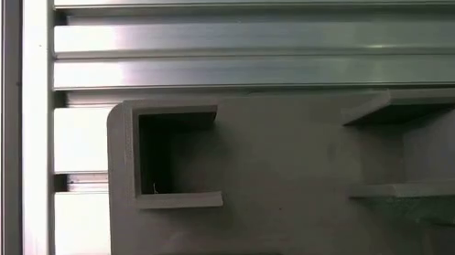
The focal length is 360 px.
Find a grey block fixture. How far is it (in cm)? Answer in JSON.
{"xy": [422, 135], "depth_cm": 15.0}
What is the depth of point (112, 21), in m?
0.18
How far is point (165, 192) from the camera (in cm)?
16.3
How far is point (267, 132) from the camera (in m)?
0.17
